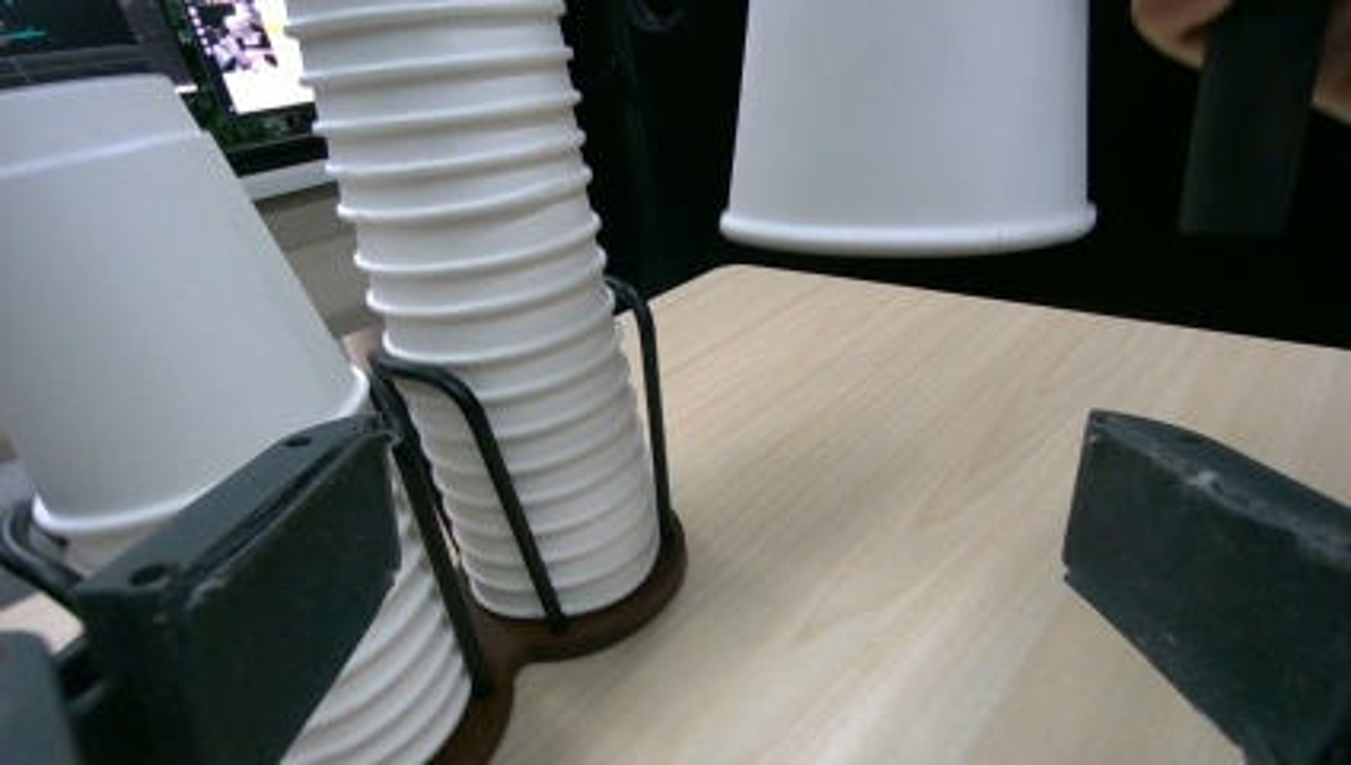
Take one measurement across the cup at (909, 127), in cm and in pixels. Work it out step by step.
Physical size ≈ 7.4 cm
Edge pixels: (737, 127), (1084, 127)
Size in pixels = 1084 - 737 = 347 px
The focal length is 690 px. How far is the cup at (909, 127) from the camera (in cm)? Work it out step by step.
Distance = focal length * physical size / size in pixels = 690 * 7.4 / 347 = 14.7 cm
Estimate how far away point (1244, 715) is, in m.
0.067
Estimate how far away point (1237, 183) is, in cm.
17.5
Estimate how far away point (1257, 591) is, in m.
0.065
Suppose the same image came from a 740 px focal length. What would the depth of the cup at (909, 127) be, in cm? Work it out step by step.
Distance = focal length * physical size / size in pixels = 740 * 7.4 / 347 = 15.8 cm
